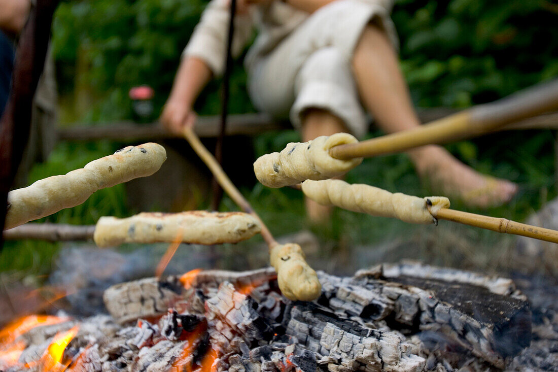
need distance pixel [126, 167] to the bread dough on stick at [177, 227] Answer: 0.157m
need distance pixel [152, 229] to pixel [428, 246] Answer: 0.463m
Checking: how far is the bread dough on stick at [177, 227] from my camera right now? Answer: 0.621m
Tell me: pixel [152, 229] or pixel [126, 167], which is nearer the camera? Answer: Pixel [126, 167]
